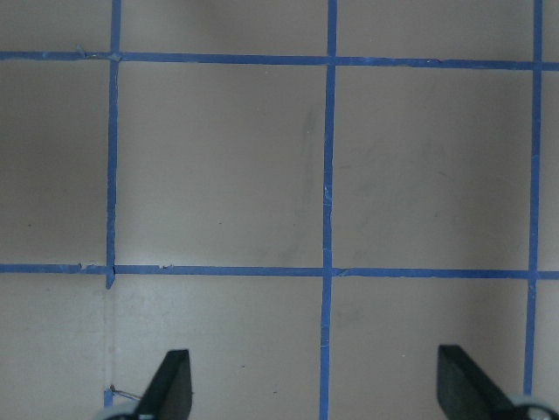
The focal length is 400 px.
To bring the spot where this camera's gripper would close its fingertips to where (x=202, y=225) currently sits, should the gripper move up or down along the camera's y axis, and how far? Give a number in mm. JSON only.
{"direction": "up", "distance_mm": 40}

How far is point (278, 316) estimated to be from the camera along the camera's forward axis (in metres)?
0.464

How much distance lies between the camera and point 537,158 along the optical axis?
1.523ft

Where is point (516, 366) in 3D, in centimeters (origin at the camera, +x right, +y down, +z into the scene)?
(27.2, 18.6, 47.0)

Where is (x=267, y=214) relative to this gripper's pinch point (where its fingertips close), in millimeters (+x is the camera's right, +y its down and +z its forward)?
(-30, -52, 301)

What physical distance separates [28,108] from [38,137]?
0.116 feet

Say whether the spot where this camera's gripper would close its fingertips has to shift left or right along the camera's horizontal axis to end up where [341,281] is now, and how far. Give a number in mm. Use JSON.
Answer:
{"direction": "right", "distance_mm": 54}

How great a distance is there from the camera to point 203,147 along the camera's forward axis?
1.500ft

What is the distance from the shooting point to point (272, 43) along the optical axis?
45.6 cm

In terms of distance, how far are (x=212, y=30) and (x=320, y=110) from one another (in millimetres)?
152

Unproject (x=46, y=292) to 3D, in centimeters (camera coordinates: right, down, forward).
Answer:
(-27.1, 9.7, 45.8)

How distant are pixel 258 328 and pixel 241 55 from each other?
1.019 feet

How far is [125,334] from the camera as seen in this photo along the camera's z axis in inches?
18.14

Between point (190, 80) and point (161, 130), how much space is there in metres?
0.065

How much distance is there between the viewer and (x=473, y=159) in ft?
1.519

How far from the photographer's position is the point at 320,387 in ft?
1.531

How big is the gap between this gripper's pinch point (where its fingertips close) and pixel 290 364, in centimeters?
32.9

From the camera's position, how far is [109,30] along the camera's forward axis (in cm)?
45.2

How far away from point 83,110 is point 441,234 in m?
0.431

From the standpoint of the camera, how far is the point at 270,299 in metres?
0.463

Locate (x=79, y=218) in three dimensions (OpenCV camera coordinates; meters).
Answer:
(-0.233, 0.012, 0.456)

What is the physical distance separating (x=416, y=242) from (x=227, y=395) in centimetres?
27.9
